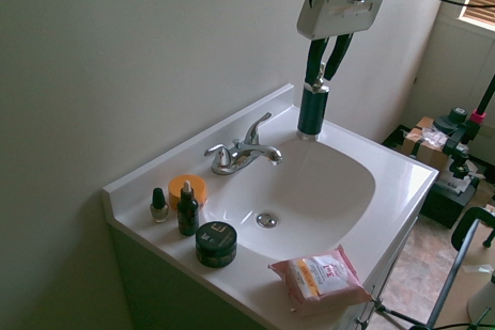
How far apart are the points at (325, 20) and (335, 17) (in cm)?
2.6
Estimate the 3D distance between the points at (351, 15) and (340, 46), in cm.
6.4
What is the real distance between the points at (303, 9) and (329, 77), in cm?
17.7
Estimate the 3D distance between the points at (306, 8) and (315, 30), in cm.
3.7
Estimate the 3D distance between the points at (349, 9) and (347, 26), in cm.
3.1
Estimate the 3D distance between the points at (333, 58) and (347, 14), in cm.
9.6
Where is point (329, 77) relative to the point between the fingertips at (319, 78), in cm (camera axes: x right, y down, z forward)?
2.2, -0.4, 0.8
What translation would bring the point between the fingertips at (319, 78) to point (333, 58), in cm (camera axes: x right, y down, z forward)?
2.6, -3.5, -1.3
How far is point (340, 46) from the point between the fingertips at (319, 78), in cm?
7.1
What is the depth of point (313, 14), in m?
0.671
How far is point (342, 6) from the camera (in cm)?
71.0
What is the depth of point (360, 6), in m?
0.754
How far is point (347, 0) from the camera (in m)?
0.707
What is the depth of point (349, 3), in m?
0.719
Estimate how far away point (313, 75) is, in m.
0.797
